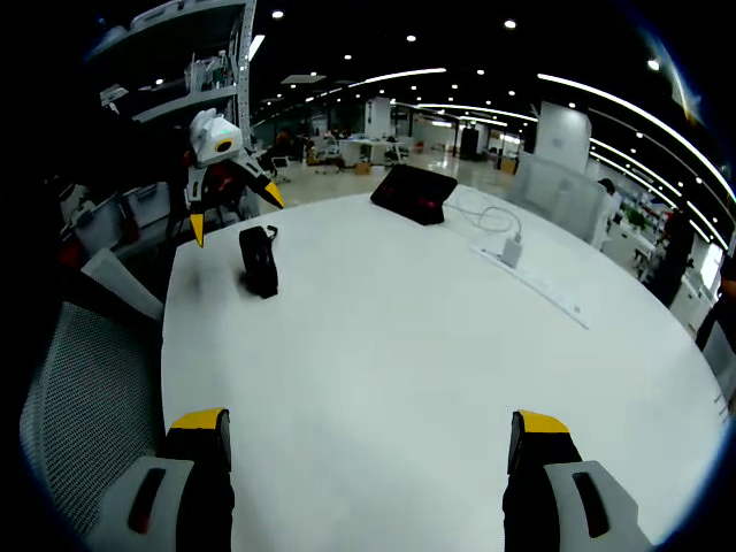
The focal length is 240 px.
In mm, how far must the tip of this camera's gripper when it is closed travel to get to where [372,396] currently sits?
103

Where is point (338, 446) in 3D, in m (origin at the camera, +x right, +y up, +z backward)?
(-0.027, -0.131, -0.179)

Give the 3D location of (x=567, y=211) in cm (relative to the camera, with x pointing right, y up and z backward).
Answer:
(83.1, 34.9, -73.0)

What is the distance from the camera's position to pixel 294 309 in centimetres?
31.3

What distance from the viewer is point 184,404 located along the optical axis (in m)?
0.187

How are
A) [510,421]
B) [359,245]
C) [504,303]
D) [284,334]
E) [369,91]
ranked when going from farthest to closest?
1. [369,91]
2. [359,245]
3. [504,303]
4. [284,334]
5. [510,421]

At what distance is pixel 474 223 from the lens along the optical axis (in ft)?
1.923

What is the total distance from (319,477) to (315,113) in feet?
20.766

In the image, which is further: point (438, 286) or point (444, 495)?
point (438, 286)

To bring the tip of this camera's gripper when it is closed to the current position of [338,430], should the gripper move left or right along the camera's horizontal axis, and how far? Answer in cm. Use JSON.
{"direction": "left", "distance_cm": 3.2}

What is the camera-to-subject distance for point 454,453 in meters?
0.172

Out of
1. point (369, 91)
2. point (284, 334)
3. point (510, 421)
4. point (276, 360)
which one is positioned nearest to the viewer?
point (510, 421)

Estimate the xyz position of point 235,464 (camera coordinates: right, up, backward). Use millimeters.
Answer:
(-118, -149, -151)

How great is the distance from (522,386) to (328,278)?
306 mm

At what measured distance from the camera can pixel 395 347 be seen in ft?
0.882

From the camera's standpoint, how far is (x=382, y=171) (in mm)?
3798

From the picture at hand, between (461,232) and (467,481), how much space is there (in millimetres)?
504

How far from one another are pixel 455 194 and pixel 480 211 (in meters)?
0.167

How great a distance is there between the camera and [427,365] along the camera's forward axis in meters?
0.251

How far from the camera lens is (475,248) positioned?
18.32 inches

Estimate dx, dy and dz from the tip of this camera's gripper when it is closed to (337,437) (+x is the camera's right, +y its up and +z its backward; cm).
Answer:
(-3.2, -6.4, -6.1)

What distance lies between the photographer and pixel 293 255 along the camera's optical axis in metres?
0.421

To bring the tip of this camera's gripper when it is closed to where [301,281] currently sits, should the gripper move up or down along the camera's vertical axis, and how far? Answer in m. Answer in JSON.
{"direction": "up", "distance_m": 0.081}

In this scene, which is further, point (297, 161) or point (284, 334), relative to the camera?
point (297, 161)

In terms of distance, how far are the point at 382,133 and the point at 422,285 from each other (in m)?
5.570

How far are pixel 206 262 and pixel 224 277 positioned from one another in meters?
0.098

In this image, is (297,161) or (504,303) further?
(297,161)
